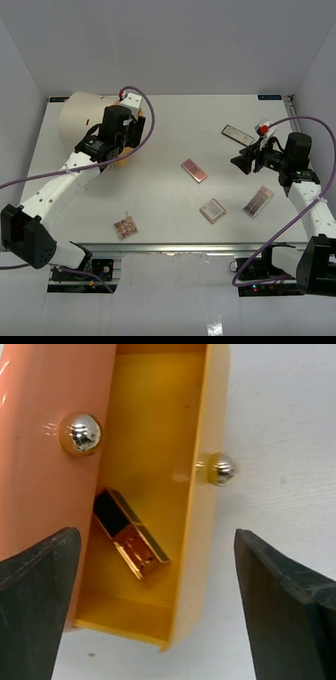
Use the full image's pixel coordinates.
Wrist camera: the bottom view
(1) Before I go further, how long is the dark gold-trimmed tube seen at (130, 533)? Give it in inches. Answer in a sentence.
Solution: I'd put the dark gold-trimmed tube seen at (130, 533) at 2.7 inches.
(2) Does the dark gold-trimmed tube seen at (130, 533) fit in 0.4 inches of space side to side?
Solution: no
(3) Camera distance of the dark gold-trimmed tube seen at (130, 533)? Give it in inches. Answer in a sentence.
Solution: I'd estimate 10.3 inches.
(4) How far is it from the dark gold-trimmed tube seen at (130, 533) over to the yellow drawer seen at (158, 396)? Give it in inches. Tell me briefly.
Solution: Somewhere around 4.6 inches.
